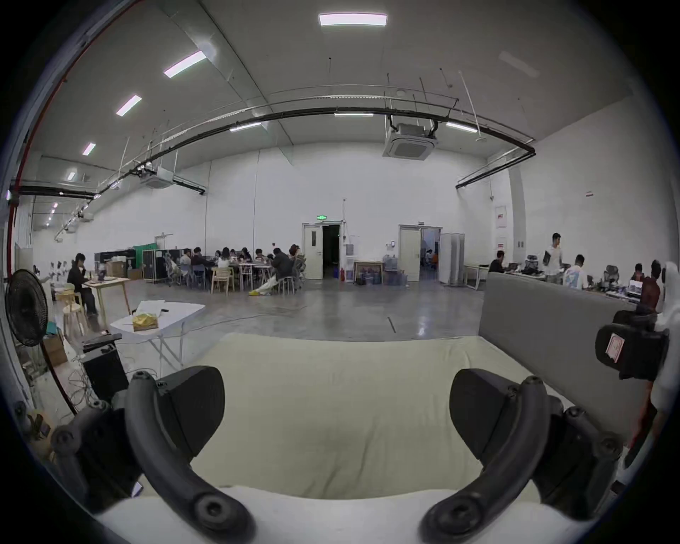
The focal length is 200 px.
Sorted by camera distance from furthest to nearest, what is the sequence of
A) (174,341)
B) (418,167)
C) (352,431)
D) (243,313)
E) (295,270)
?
(418,167), (295,270), (243,313), (174,341), (352,431)

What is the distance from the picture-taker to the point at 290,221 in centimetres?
741.5

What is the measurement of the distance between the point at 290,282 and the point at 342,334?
10.214ft

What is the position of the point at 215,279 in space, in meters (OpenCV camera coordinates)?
(-3.447, 0.194, 4.887)

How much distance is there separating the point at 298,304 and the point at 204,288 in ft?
11.017

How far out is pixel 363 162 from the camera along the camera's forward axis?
7026 millimetres

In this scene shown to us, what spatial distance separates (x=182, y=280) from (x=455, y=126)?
10514 mm

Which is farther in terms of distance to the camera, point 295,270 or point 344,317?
point 295,270

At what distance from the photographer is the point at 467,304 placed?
4180 mm

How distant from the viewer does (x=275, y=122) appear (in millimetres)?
4993

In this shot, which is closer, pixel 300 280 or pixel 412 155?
pixel 412 155

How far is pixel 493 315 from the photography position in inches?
45.89

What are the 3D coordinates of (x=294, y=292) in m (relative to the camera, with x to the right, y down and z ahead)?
(-1.256, 0.531, 5.498)

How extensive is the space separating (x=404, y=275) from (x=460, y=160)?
570.8 cm

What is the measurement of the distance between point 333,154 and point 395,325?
6.864 metres

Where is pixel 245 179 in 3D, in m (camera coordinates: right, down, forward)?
(-3.926, -3.882, 7.229)

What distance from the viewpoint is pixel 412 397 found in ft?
2.457

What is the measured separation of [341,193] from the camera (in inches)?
284.62

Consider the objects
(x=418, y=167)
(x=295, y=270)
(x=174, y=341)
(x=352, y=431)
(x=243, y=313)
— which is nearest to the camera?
(x=352, y=431)

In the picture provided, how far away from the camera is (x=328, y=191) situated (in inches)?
284.73

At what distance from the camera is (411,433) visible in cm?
54.3

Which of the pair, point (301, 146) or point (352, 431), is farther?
point (301, 146)

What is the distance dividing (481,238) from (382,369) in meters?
8.678
